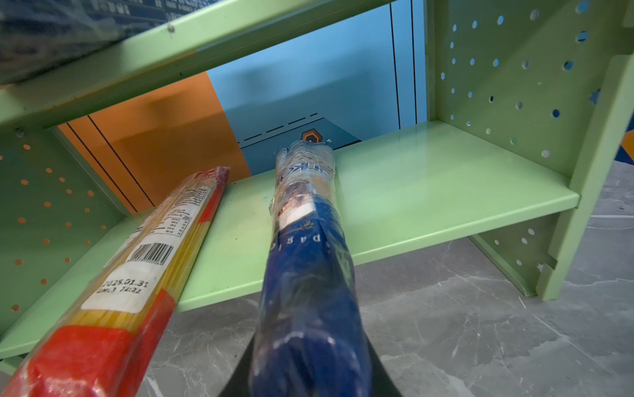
Find the distance between the surface at (565, 221) and the camera. Give it in centimeters. Use a full sentence.
Along the camera's viewing axis, the surface at (565, 221) is 16 cm out.
Would you say the surface at (132, 40) is behind the surface at (131, 253), depth-wise, from the camera's view? Reply YES or NO.
NO
Check whether the surface at (407, 234) lies at a greater depth than the surface at (190, 43). Reply YES or NO.
YES
